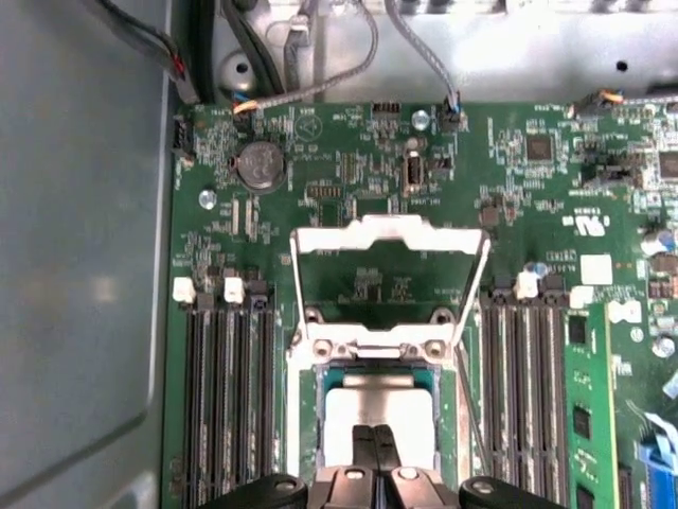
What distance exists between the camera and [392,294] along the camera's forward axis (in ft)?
0.591

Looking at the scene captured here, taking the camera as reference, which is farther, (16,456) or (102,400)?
(102,400)

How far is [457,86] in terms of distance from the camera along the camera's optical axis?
203 mm

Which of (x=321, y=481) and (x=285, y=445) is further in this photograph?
(x=285, y=445)

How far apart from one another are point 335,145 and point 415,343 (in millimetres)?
92

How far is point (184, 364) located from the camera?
177mm

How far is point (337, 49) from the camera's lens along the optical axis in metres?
0.208

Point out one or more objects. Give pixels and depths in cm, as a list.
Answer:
- thin locking lever (469, 403): 17.4 cm
- cpu cover (388, 231): 12.6 cm

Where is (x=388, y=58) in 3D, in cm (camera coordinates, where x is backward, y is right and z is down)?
(-20.6, 2.4, -9.9)

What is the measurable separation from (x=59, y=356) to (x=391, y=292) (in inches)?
4.73

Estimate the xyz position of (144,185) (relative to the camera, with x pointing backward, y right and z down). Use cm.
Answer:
(-16.8, -7.9, -3.0)

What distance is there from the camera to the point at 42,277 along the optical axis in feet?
0.365

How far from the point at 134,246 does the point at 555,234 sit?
174 mm

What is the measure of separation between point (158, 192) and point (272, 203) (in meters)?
0.049

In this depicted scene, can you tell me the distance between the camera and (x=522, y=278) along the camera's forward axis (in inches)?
6.34

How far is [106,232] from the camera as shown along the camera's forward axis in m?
0.141

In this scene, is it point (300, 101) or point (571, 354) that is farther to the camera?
point (300, 101)

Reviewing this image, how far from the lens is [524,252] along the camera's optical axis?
0.592 ft
